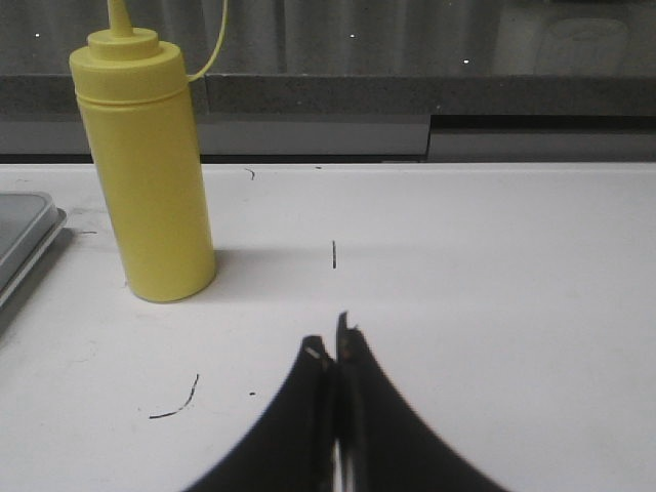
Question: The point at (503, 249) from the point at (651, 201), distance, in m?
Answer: 0.179 m

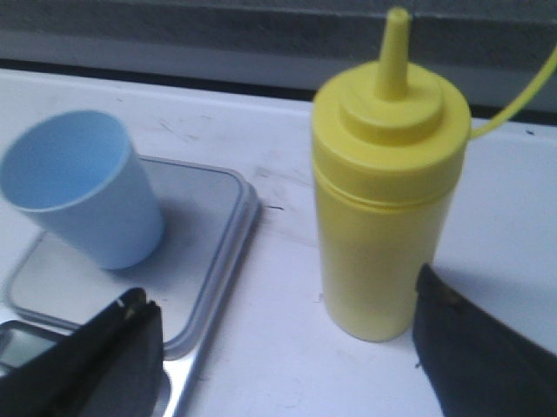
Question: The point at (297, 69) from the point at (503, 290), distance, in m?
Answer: 0.249 m

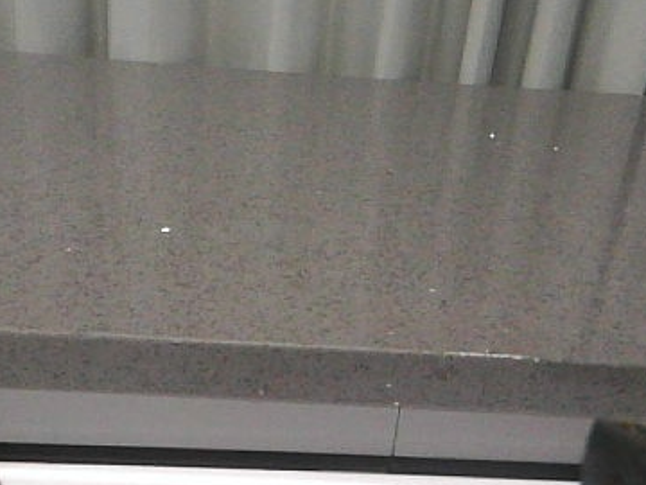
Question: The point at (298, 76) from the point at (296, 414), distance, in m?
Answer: 0.635 m

